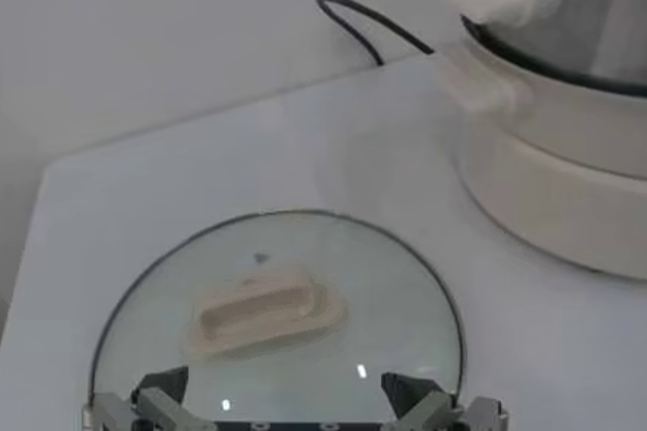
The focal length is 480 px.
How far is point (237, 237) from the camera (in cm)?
43.8
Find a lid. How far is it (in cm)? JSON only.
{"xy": [292, 303], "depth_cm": 33.8}
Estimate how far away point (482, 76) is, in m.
0.312
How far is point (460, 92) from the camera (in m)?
0.314
